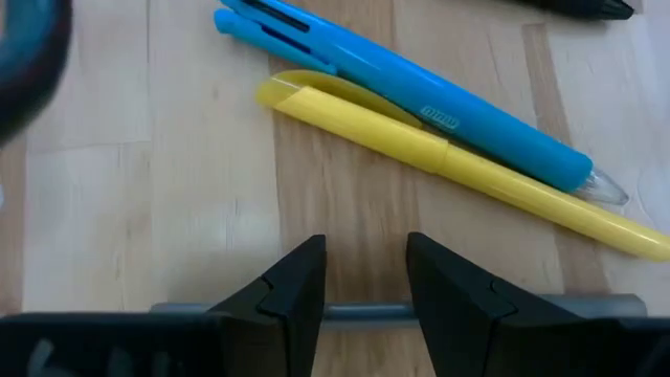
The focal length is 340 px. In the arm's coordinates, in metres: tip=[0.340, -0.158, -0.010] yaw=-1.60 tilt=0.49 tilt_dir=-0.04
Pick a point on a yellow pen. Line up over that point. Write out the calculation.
Yellow pen: at (287, 93)
Spot straight below the gripper: (368, 251)
Gap right in the image ≈ -0.025 m
Gap up in the image ≈ 0.050 m
Image right, in the arm's axes = (cos(yaw), sin(yaw)) = (cos(-1.60), sin(-1.60)) = (-0.029, -1.000)
Image up, in the arm's axes = (-sin(yaw), cos(yaw)) = (1.000, -0.029)
Move = gap right × image right + gap up × image up = -0.025 × (-0.029, -1.000) + 0.050 × (1.000, -0.029) = (0.051, 0.024) m
New position = tip + move = (0.340, -0.158) + (0.051, 0.024) = (0.391, -0.134) m
Length of the move = √(0.051² + 0.024²) = 0.056 m
Already lined up (within 0.02 m)? 0.056 ≥ 0.02, so no
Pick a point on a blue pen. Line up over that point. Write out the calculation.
Blue pen: at (266, 22)
Spot straight below the gripper: (368, 251)
Gap right in the image ≈ -0.032 m
Gap up in the image ≈ 0.073 m
Image right, in the arm's axes = (cos(yaw), sin(yaw)) = (cos(-1.60), sin(-1.60)) = (-0.029, -1.000)
Image up, in the arm's axes = (-sin(yaw), cos(yaw)) = (1.000, -0.029)
Move = gap right × image right + gap up × image up = -0.032 × (-0.029, -1.000) + 0.073 × (1.000, -0.029) = (0.074, 0.030) m
New position = tip + move = (0.340, -0.158) + (0.074, 0.030) = (0.414, -0.128) m
Length of the move = √(0.074² + 0.030²) = 0.080 m
Already lined up (within 0.02 m)? 0.080 ≥ 0.02, so no
